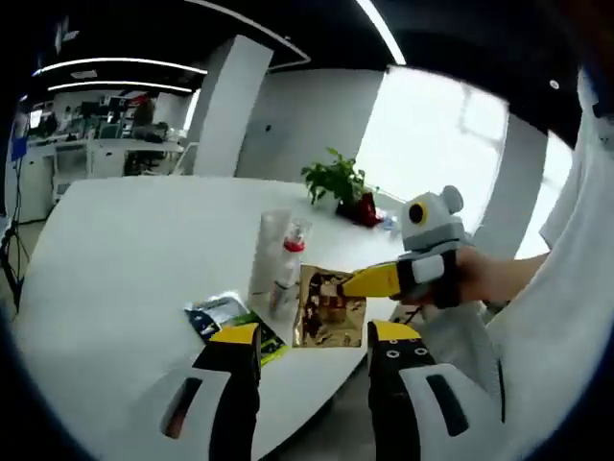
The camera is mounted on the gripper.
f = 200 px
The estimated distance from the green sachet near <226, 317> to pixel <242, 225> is 15.8 inches.
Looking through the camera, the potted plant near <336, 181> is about 41.2 inches away.
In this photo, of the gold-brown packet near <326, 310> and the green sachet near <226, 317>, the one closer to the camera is the gold-brown packet.
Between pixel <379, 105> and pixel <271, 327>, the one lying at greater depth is pixel <379, 105>.
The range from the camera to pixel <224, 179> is 45.3 inches.
